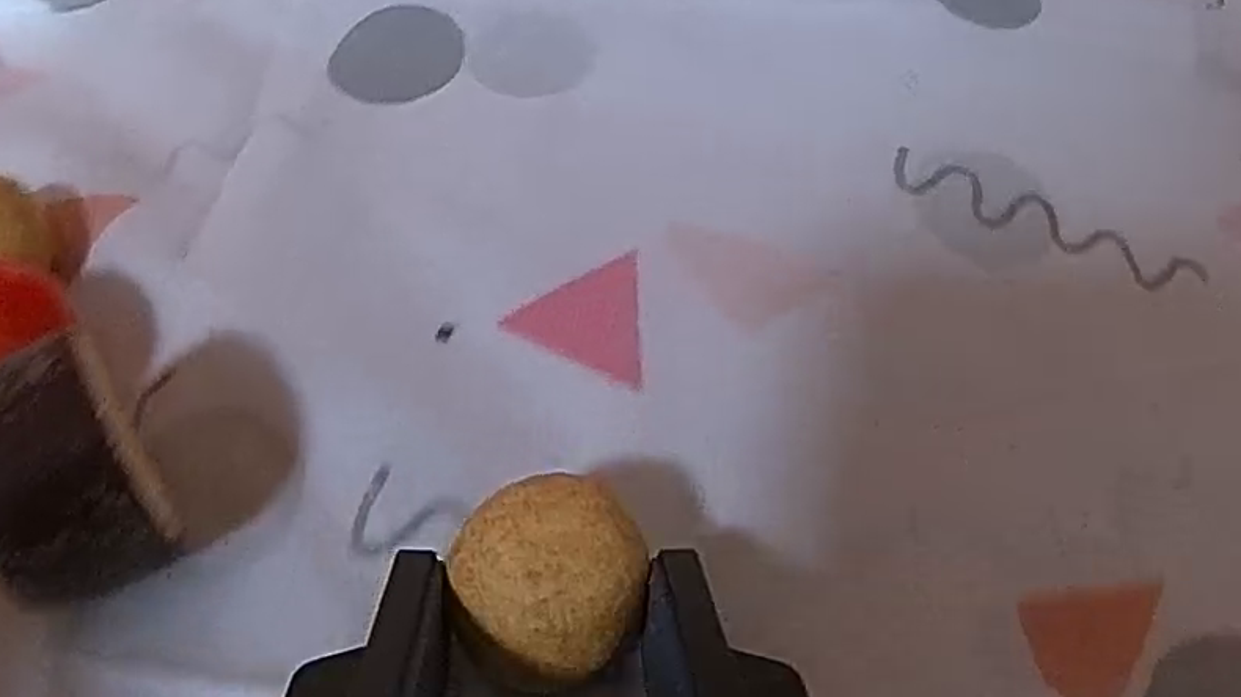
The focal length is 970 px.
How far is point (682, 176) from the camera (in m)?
0.181
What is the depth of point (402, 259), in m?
0.172
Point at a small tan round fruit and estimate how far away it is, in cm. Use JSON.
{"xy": [550, 600], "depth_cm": 10.9}
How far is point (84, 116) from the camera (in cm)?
20.3
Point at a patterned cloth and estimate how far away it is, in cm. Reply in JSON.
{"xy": [880, 200], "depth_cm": 17.5}
